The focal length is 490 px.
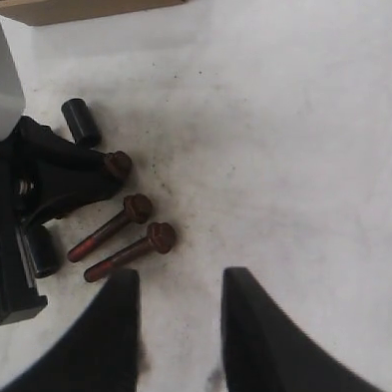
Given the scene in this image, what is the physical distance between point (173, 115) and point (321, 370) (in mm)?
252

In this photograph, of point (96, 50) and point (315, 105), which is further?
point (96, 50)

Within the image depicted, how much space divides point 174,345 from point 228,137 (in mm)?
129

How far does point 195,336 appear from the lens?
293mm

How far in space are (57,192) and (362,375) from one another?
0.595ft

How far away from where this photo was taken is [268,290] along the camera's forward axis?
272 millimetres

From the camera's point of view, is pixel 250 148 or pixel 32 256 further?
pixel 32 256

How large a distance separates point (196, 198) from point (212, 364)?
0.095 meters

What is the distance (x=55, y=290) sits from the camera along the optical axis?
1.153 feet

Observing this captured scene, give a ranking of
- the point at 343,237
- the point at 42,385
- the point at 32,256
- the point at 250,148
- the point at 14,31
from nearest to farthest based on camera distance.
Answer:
the point at 42,385, the point at 343,237, the point at 250,148, the point at 32,256, the point at 14,31

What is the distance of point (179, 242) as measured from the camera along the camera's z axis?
30.4 centimetres

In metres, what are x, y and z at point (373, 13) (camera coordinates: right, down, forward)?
(0.093, -0.095, 0.256)

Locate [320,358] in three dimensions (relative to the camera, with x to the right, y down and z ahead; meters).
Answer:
(0.020, 0.026, 0.082)

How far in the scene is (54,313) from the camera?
1.149 feet

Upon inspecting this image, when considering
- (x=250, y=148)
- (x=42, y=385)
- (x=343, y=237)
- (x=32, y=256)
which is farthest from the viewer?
(x=32, y=256)

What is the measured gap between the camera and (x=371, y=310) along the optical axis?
24.5cm

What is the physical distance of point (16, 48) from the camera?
0.400m

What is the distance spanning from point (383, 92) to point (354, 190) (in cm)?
5.1

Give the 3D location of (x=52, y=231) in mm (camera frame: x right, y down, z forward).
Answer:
(-105, 25, 359)

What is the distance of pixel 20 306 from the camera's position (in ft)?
0.779

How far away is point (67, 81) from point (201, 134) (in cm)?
12.9

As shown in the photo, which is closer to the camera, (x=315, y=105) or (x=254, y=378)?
(x=254, y=378)

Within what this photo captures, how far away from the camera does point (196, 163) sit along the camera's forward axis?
0.303 m
